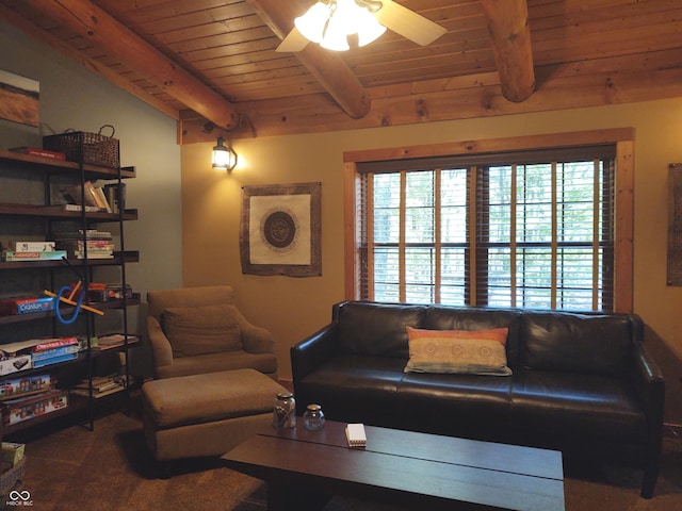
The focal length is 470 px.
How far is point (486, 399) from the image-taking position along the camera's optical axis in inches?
102

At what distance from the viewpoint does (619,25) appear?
9.45 ft

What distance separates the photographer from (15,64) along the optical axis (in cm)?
313

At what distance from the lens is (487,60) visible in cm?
334

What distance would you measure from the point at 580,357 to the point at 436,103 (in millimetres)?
2096

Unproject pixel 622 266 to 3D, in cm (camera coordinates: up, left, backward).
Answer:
(-8, -193, -322)

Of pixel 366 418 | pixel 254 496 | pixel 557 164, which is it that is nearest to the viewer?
pixel 254 496

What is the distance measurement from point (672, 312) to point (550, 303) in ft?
2.45

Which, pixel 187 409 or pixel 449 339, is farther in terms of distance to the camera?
pixel 449 339

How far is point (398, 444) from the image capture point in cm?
207

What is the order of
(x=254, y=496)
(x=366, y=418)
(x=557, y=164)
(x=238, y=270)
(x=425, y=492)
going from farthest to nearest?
(x=238, y=270) → (x=557, y=164) → (x=366, y=418) → (x=254, y=496) → (x=425, y=492)

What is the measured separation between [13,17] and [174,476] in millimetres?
3101

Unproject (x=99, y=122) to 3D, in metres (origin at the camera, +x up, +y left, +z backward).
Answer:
(1.06, 1.92, -3.73)

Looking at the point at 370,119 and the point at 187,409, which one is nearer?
the point at 187,409

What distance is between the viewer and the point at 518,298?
3568 millimetres

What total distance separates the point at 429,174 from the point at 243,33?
1736mm

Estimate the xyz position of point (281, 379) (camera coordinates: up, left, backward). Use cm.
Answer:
(-111, 53, -419)

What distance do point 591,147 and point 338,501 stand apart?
2842mm

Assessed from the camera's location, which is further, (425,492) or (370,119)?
(370,119)

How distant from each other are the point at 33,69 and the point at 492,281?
3.65 meters

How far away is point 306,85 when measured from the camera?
3893mm

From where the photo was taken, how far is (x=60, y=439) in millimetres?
3059

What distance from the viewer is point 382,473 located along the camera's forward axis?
182 cm
